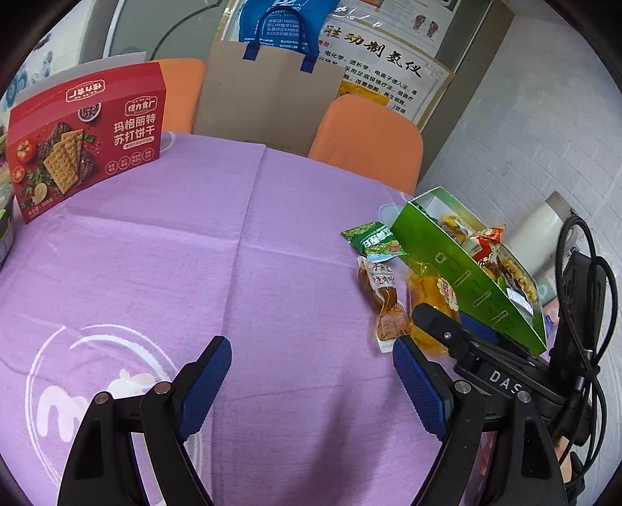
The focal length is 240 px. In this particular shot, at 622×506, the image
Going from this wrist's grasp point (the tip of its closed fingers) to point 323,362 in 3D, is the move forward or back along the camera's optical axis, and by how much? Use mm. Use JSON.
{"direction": "forward", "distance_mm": 42}

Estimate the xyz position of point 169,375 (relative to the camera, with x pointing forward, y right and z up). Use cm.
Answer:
(12.6, -9.3, -6.6)

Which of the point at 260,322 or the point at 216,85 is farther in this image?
the point at 216,85

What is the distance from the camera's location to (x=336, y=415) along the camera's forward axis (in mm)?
148

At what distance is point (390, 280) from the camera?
217 millimetres

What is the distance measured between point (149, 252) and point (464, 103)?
125.5 cm

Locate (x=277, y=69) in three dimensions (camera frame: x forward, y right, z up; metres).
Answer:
(0.509, -0.103, 0.605)

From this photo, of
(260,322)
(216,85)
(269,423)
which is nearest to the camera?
(269,423)

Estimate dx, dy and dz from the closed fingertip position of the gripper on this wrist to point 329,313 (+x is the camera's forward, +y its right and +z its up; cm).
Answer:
(7.4, 1.5, 0.0)

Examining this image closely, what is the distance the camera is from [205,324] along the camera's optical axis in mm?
159

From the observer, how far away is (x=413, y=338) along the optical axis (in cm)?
20.5

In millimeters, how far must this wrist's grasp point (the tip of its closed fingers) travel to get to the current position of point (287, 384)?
50

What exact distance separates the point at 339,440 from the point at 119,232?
261mm

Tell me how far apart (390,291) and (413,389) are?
0.14 meters

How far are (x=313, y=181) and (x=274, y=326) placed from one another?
0.26 meters

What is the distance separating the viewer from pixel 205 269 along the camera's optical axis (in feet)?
0.62

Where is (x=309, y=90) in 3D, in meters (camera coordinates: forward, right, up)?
(0.578, -0.009, 0.562)

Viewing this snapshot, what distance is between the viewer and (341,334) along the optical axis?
19.4 cm

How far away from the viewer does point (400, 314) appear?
0.22 metres

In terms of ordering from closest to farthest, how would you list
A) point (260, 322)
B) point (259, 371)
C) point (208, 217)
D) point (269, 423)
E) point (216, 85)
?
point (269, 423) < point (259, 371) < point (260, 322) < point (208, 217) < point (216, 85)

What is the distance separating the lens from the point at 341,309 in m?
0.21

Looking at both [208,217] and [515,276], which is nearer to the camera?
[208,217]

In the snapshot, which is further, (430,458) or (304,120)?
(304,120)

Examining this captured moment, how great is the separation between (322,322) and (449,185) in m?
0.99

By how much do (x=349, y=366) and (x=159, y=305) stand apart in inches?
6.08

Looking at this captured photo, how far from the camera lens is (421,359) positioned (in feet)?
0.29

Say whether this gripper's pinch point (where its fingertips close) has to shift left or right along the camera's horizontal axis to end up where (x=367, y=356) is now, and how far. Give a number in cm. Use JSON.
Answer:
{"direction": "right", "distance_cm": 4.6}
